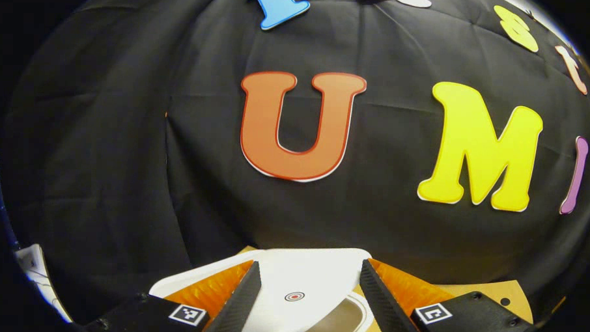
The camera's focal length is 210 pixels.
camera-to-point at (310, 65) distance (m): 0.443
point-to-point distance the point at (442, 79)–the point at (287, 172) (m): 0.441
depth to the point at (287, 172) (m): 0.481
depth of the point at (310, 111) (m): 0.452
3D distance between the point at (310, 65) and the point at (456, 155) (m): 0.405
depth reading for the point at (427, 178) (m): 0.377
estimated 3D distance, the point at (348, 43) to the point at (427, 178) (m): 0.400
